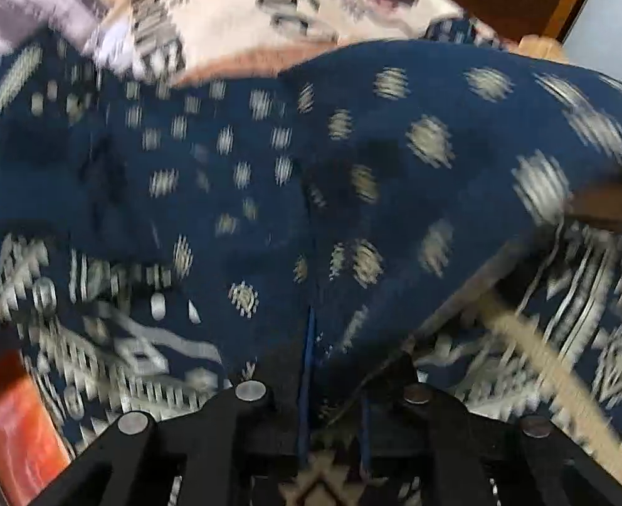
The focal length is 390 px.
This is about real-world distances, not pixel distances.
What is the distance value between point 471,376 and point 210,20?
13.42 inches

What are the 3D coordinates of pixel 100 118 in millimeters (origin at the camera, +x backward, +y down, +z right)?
(-175, -69, -115)

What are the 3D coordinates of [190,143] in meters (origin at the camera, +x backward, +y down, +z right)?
(-0.190, -0.056, -0.064)

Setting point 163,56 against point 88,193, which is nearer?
point 88,193

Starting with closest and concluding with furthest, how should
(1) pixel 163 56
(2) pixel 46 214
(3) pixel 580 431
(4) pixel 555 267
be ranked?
1. (3) pixel 580 431
2. (2) pixel 46 214
3. (4) pixel 555 267
4. (1) pixel 163 56

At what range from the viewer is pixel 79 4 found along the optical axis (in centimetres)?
34.7

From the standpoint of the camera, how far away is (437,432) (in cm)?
6.4

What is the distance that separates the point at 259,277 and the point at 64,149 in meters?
0.119

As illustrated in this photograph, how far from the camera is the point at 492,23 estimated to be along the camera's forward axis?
1.341 metres

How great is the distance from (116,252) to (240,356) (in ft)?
0.241

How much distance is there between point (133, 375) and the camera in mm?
160

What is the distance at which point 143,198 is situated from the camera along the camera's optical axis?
170 millimetres

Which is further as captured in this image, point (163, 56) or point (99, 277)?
point (163, 56)

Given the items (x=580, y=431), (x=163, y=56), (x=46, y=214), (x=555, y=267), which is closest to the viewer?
(x=580, y=431)

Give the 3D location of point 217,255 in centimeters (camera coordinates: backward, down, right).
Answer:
(-16.8, 0.1, -4.2)

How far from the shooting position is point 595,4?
29.32 inches

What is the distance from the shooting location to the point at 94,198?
0.522ft

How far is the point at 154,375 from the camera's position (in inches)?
6.38

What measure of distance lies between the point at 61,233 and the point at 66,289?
26 millimetres

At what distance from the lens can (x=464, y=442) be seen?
0.061 m

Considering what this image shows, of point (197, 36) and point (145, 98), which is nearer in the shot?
point (145, 98)

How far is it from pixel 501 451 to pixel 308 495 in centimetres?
8.3

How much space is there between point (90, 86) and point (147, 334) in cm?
15.1
